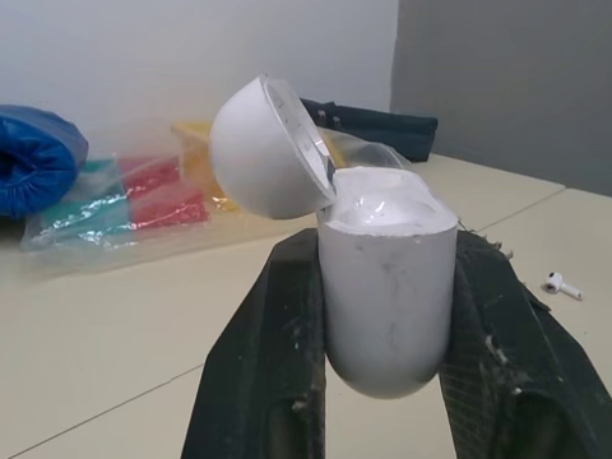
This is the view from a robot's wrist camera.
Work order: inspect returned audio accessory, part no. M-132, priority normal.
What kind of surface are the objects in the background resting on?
A pale, cream-colored flat surface with seams
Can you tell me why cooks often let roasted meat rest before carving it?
Resting helps the meat hold on to its juices, so less runs out when it's carved.
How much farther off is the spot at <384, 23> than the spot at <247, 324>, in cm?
80.9
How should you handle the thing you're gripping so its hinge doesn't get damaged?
Grip gently, don't force the lid
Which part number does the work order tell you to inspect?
The work order gives part number M-132.
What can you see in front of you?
I can see an open white earbud case in my gripper, a white earbud, a clear plastic bag with colorful contents, a shiny blue item and a dark elongated object.
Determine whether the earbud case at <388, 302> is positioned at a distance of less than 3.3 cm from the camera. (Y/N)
N
